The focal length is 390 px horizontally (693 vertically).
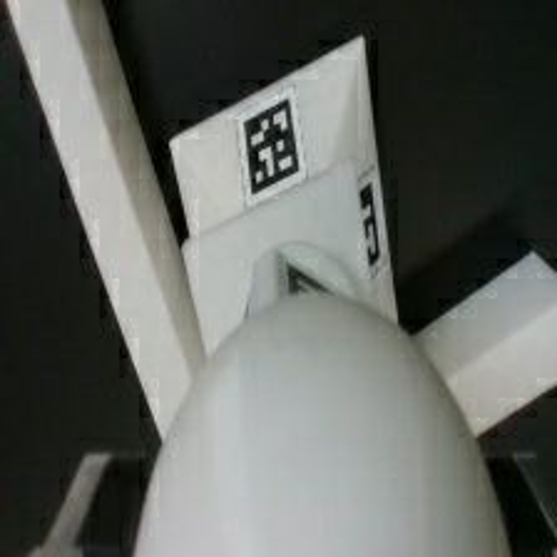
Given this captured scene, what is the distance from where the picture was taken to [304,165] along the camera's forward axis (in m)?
0.160

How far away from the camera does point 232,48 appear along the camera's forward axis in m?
0.171

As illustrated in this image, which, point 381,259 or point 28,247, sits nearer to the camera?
point 381,259

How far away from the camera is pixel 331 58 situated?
0.530ft

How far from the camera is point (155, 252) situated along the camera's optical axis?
6.45 inches

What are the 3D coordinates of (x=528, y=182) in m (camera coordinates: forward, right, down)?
(0.179, 0.111, -0.023)

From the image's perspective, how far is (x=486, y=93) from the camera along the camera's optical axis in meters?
0.172

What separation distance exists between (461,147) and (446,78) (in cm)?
1.9

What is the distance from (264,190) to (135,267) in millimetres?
55

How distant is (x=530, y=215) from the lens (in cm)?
18.1

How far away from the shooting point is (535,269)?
6.75 inches

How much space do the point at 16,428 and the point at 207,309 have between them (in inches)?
5.84

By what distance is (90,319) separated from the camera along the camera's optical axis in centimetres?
19.6

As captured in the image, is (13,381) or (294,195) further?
(13,381)

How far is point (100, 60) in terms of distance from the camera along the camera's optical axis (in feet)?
0.507

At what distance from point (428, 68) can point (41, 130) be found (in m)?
0.174

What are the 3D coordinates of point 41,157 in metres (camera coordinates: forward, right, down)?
(0.182, -0.112, -0.030)

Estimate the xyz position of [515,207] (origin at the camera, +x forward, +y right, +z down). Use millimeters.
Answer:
(181, 107, -17)

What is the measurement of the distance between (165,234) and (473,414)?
13.9 cm

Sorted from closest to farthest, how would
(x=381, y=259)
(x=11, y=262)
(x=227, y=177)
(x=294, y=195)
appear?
(x=294, y=195) → (x=381, y=259) → (x=227, y=177) → (x=11, y=262)

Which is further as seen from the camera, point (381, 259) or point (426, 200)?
point (426, 200)

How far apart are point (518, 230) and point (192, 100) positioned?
15.3 centimetres

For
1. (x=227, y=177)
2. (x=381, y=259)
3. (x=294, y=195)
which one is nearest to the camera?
(x=294, y=195)
